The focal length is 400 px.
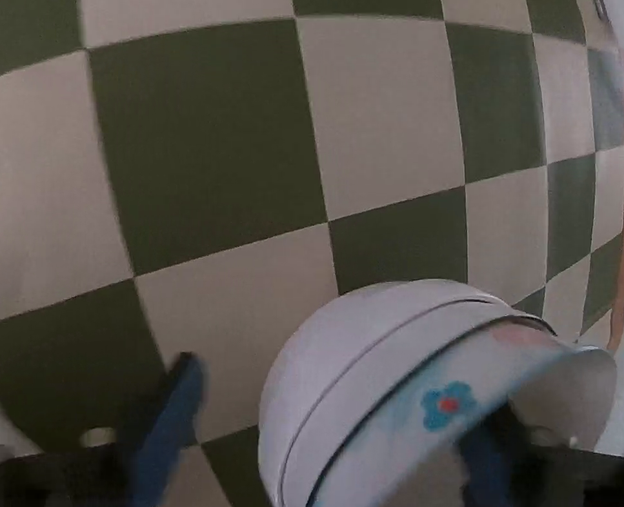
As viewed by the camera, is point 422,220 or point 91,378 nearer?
point 91,378

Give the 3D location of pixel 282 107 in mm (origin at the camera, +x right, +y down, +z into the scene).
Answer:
(-11, -56, 145)

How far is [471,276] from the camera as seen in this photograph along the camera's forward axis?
0.712 ft

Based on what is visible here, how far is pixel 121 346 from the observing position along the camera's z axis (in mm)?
141

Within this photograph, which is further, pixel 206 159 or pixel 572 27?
pixel 572 27

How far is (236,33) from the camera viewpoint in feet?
0.424

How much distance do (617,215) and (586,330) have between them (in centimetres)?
11.9

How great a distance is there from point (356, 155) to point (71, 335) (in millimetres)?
139

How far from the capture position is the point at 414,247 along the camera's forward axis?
192mm

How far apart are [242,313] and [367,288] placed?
0.057 metres

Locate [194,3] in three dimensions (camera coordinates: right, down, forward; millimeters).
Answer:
(-44, -92, 119)

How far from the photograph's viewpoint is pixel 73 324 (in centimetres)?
13.1

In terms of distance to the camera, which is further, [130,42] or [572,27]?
[572,27]

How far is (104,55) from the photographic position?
0.366 ft

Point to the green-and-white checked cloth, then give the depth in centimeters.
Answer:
(197, 149), 13.6 centimeters

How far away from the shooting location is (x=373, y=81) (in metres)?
0.159

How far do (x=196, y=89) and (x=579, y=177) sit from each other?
0.276 meters

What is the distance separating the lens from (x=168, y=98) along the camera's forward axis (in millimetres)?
126
